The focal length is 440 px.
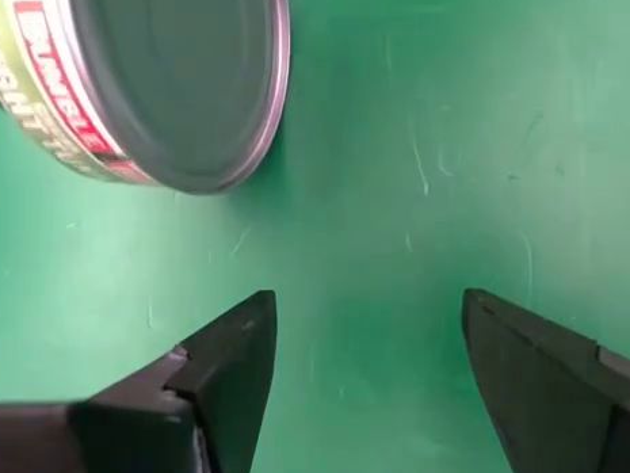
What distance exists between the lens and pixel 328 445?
13.4 centimetres

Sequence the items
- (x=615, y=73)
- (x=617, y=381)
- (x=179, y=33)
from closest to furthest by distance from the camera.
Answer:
(x=617, y=381)
(x=179, y=33)
(x=615, y=73)

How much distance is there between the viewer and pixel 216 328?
0.083 m

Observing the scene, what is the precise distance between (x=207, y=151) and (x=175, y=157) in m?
0.011

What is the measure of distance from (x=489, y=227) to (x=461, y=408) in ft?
0.169

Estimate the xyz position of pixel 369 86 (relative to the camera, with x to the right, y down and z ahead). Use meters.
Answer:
(0.017, -0.047, 0.137)

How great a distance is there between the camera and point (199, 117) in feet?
0.341

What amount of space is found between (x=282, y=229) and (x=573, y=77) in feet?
0.311

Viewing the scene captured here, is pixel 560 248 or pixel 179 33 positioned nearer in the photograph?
pixel 179 33

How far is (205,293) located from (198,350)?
0.261 feet

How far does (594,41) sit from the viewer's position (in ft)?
0.385

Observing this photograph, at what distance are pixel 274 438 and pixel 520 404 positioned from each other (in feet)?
0.281

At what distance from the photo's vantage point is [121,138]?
8.6 centimetres

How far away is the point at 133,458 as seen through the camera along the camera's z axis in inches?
1.77

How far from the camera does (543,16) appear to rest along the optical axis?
0.400ft

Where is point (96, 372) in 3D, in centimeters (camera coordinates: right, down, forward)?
(-8.1, 5.0, 16.4)

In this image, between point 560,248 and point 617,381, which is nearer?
point 617,381

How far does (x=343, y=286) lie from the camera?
0.136m

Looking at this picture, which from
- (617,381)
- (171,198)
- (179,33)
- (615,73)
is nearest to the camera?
(617,381)

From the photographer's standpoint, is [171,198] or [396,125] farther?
[171,198]

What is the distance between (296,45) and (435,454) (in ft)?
0.439

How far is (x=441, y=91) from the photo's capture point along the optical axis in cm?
13.0

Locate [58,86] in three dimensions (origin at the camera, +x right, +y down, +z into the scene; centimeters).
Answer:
(-4.7, -2.7, 8.1)
